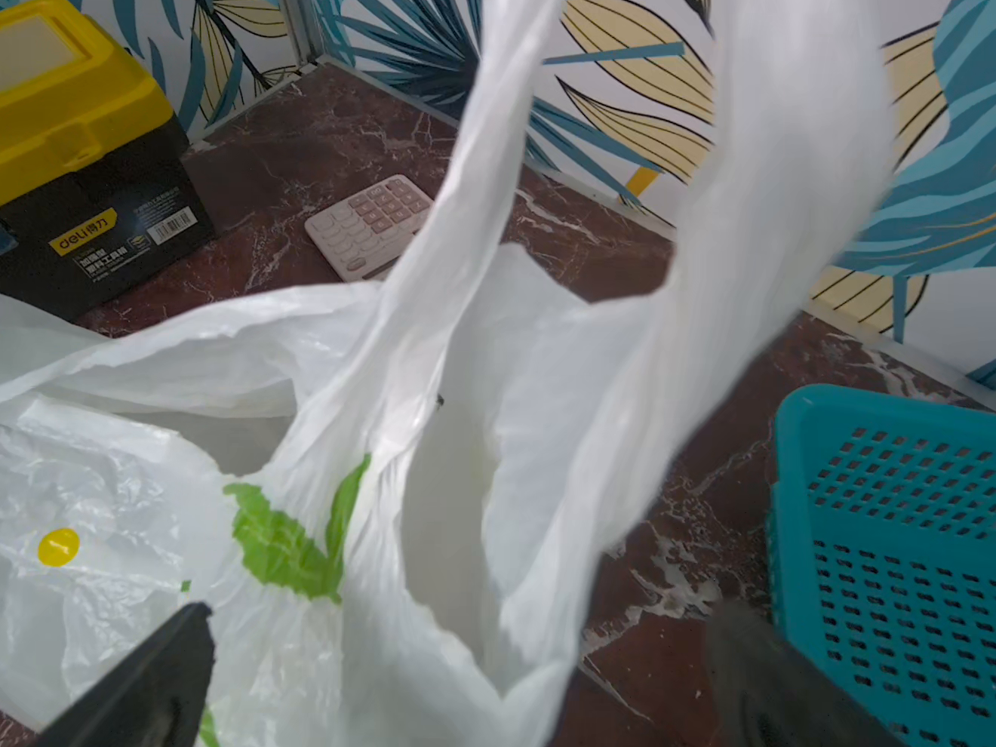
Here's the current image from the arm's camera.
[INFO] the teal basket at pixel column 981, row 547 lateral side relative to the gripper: Right
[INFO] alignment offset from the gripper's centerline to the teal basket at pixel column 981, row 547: 0.341 metres right and 0.176 metres down
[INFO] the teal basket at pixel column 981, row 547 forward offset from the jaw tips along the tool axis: 0.182 metres
